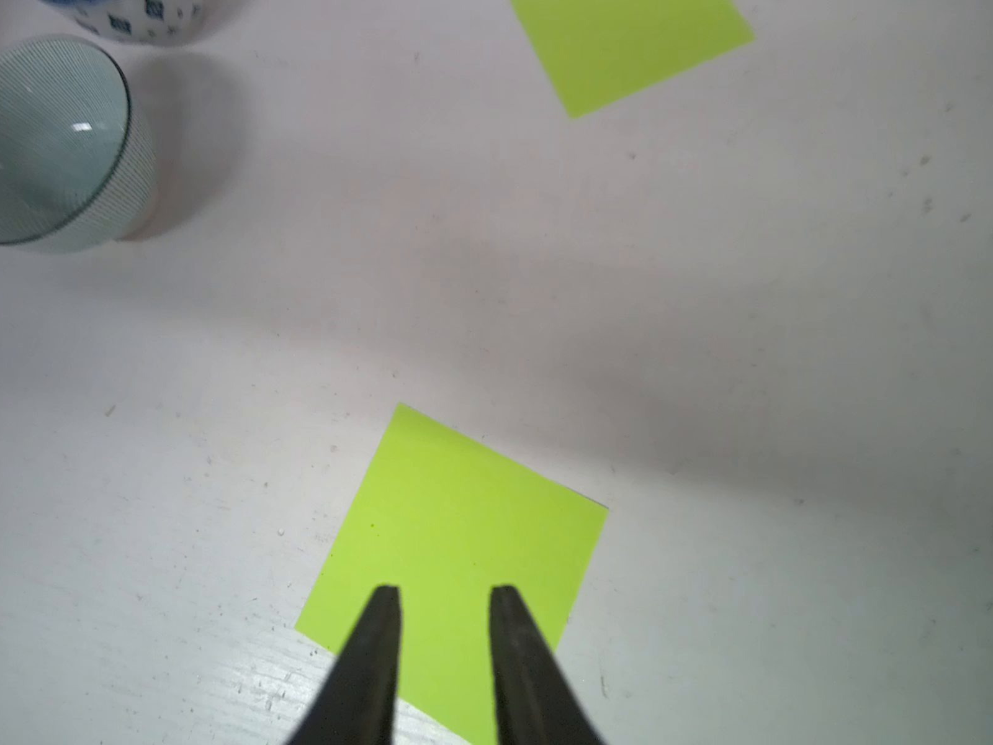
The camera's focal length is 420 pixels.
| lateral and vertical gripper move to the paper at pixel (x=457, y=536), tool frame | right: 0.7 cm, then down: 7.6 cm |
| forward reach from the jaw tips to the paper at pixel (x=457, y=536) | 9.0 cm |
